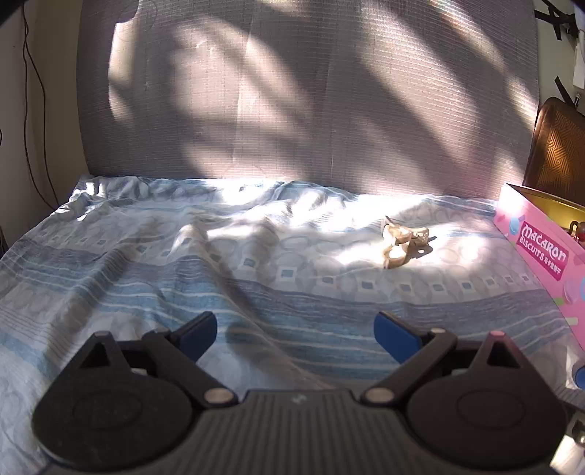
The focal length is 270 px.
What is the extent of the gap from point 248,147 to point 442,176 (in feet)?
0.986

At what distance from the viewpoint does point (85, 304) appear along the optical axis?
0.169 m

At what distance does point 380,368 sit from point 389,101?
1.094 feet

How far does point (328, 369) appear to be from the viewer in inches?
6.05

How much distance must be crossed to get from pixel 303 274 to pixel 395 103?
274 millimetres

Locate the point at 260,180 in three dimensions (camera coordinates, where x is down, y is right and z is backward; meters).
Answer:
(-0.102, -0.055, -0.384)

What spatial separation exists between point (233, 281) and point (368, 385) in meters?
0.127

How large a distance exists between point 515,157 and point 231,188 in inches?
18.68

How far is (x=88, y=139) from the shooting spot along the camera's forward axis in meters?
0.338

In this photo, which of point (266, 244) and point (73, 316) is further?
point (266, 244)

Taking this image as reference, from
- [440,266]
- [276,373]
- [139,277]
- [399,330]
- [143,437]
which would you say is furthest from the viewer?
[440,266]

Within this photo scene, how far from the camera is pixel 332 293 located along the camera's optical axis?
0.212m

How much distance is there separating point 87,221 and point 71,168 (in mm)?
186

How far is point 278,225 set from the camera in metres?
0.308

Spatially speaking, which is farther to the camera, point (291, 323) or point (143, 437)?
point (291, 323)

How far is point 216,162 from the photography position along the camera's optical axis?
1.249 ft

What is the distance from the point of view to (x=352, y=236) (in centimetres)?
29.6

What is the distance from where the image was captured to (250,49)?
287 millimetres

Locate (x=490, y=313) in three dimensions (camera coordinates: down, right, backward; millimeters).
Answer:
(54, 167, -191)

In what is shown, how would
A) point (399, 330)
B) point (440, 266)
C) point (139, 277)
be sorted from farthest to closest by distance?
point (440, 266) > point (139, 277) > point (399, 330)

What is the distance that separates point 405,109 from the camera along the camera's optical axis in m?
0.323

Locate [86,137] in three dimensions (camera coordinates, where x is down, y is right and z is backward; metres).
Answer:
(-0.199, -0.371, -0.336)

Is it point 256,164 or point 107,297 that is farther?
point 256,164
